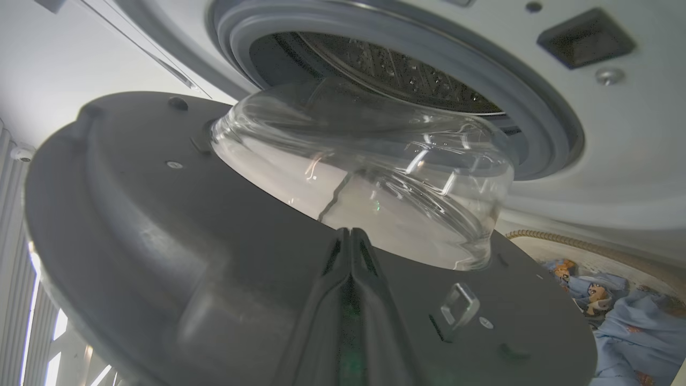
From the lens, the spot at pixel (599, 283) is about 0.359 m away.
In this image, the depth of the spot at pixel (614, 270) is roughly 0.359 m.
The estimated depth of the spot at pixel (601, 307) from the camera is 0.332 m.
Along the camera's viewing axis, the spot at pixel (602, 265) is 0.375 m out.
The camera sees the spot at pixel (612, 242) at a depth of 0.327 m.
In this image, the depth of the spot at pixel (300, 63) is roughly 0.338 m.
